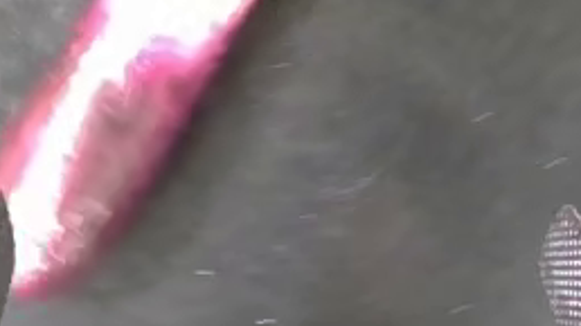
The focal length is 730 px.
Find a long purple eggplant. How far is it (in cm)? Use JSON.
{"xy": [84, 145], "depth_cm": 19.6}
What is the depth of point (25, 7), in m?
0.222
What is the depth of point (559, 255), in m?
0.126
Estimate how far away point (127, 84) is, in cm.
19.0
